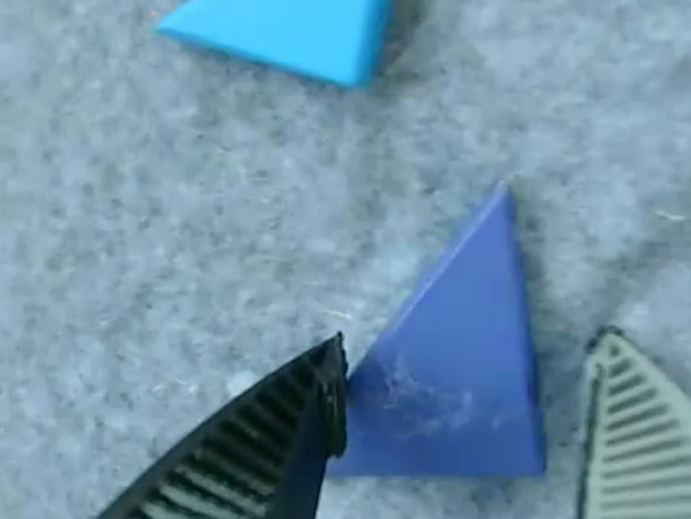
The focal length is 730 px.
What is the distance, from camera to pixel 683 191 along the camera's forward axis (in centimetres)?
10.9

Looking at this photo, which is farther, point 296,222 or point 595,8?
point 296,222

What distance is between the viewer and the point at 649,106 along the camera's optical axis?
0.107 m

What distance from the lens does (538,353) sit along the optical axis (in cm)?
12.4

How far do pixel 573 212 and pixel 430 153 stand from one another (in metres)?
0.025

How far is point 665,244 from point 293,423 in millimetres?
64

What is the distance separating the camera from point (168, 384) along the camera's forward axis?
0.517 feet

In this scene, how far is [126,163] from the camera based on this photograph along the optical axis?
0.143 m

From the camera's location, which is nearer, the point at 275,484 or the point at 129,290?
the point at 275,484

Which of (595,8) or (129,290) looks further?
(129,290)

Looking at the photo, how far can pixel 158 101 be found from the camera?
136mm

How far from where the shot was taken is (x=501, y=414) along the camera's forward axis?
4.94 inches

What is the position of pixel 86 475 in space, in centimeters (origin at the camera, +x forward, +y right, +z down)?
(17.6, -6.0, 5.0)

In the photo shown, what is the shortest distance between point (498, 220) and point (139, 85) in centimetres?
7.0

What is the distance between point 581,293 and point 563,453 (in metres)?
0.029

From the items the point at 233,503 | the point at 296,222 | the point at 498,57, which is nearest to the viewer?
the point at 233,503

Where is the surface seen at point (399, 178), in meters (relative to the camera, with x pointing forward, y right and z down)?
(0.125, 0.009, -0.014)

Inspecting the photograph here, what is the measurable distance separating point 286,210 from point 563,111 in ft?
0.169

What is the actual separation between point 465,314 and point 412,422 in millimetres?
23

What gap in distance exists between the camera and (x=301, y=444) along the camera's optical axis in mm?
105

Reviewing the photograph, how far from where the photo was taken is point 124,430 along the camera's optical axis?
0.545ft

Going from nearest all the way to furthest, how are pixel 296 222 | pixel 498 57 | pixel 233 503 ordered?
pixel 233 503 < pixel 498 57 < pixel 296 222

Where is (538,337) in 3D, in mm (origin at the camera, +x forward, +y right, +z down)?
(124, 33, 13)
